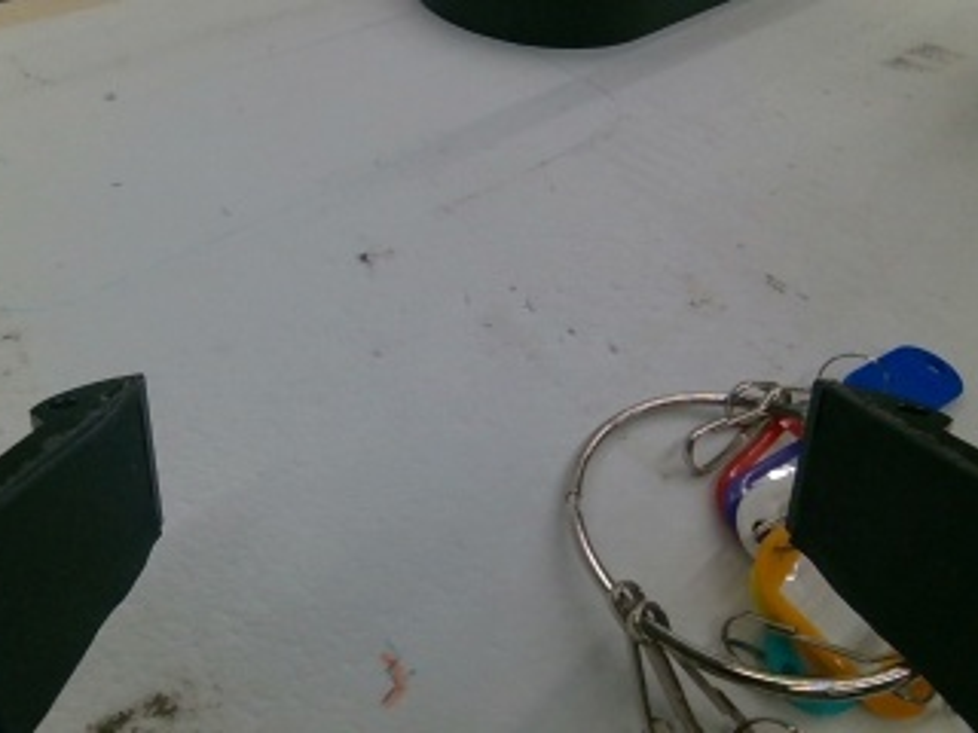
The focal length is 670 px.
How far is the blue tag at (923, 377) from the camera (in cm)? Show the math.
Physical size: about 3.1 cm
Edges: (868, 362), (962, 389)
Size in the image = sqrt((962 - 868)^2 + (389 - 362)^2) = 98 px
Depth = focal length * physical size / size in the image = 670 * 3.1 / 98 = 21.2 cm
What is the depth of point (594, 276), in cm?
23.3
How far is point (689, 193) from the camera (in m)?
0.27
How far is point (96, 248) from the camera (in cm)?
22.9
